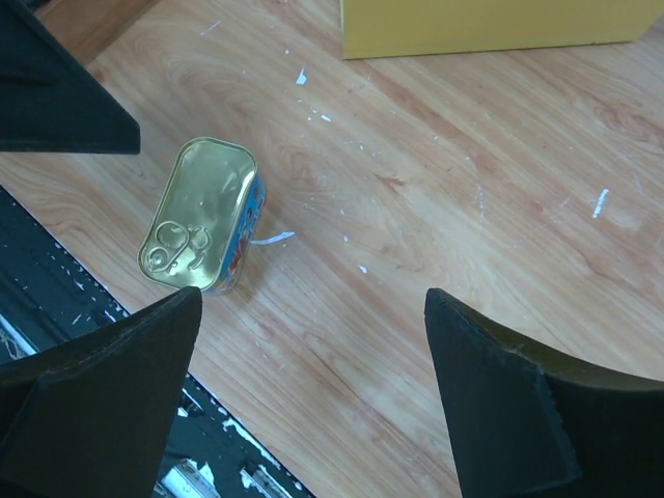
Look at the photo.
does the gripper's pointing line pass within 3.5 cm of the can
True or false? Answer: False.
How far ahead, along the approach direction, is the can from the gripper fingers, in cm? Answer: 11.0 cm.
